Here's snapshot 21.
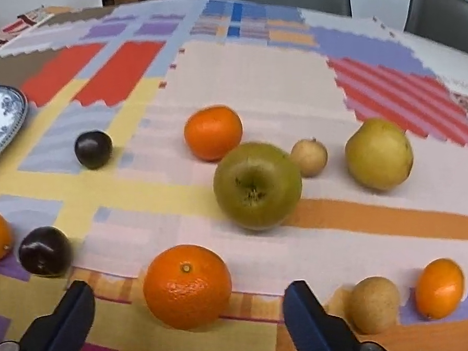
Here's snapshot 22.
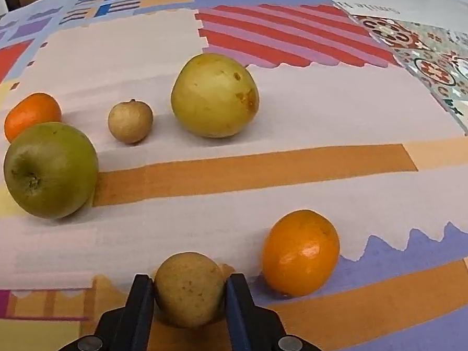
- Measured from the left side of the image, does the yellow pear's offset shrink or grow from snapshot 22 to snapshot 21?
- grow
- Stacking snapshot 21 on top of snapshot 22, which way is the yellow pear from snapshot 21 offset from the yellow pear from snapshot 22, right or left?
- right
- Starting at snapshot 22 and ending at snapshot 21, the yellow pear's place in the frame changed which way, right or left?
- right
